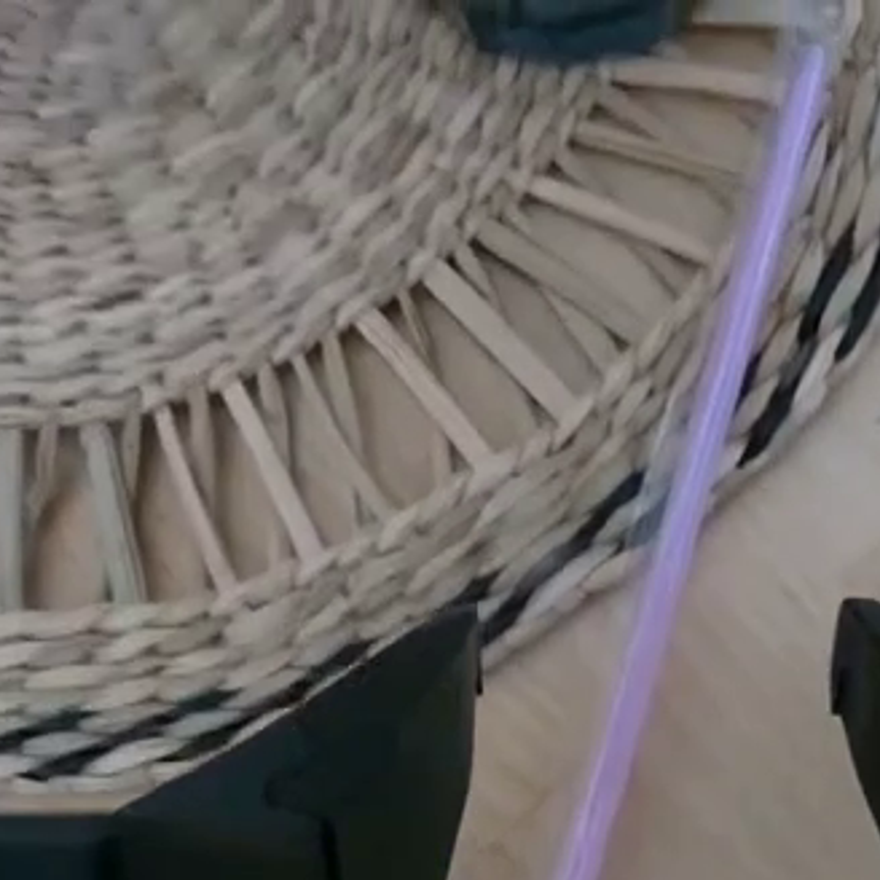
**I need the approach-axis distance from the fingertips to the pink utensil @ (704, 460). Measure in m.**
0.039

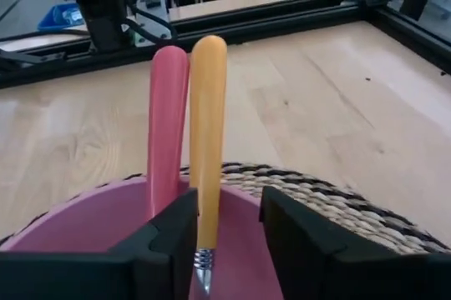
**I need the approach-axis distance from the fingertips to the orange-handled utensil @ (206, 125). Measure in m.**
0.022

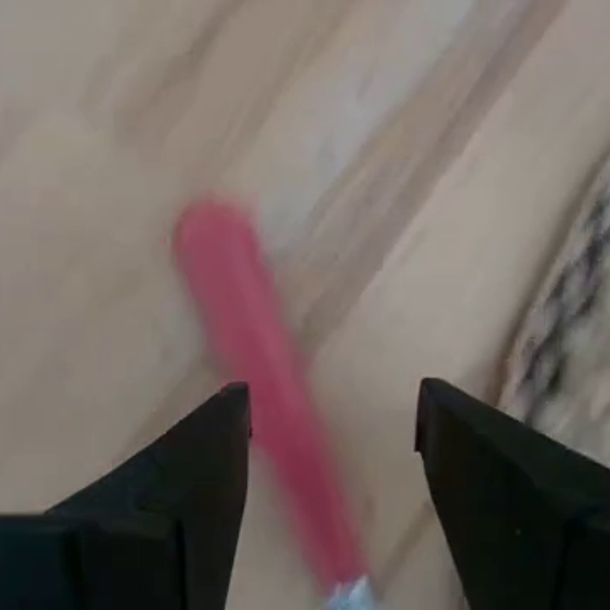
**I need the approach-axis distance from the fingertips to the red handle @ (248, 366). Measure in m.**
0.025

